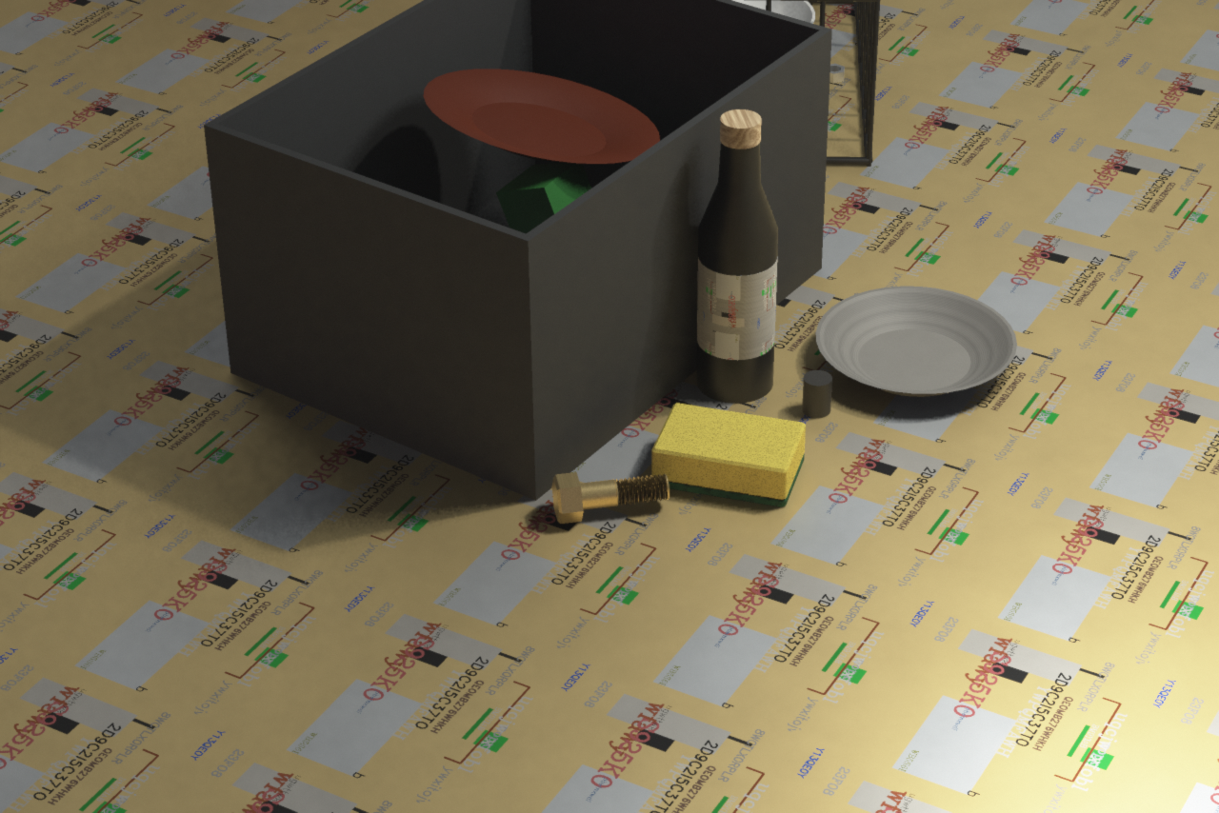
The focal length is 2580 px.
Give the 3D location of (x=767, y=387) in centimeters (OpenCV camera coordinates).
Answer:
(12.2, -1.4, 200.1)

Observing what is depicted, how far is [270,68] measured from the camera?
247.8 cm

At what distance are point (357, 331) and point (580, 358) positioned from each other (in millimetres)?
173

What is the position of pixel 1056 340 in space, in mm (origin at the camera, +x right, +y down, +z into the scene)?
(357, -53, 2065)

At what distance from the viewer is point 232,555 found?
1840 mm

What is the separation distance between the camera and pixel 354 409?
6.450 ft

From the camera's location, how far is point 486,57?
2.175 metres

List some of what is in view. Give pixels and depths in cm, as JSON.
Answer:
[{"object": "bottle", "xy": [737, 271], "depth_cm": 192.8}, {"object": "cap", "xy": [817, 393], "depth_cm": 196.4}]

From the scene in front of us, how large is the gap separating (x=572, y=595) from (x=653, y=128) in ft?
1.477

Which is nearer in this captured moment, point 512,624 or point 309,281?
point 512,624

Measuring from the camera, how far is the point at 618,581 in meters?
1.811

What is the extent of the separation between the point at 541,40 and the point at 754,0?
0.372 meters

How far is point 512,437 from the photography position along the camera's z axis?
6.146ft

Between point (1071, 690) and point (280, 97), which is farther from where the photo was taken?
point (280, 97)

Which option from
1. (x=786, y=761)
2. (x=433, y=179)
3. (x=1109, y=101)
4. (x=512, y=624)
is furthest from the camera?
(x=1109, y=101)

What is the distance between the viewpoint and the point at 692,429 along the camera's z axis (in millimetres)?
1906

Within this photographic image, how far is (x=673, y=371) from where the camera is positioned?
2003 mm

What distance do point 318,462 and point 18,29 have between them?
82.9 centimetres
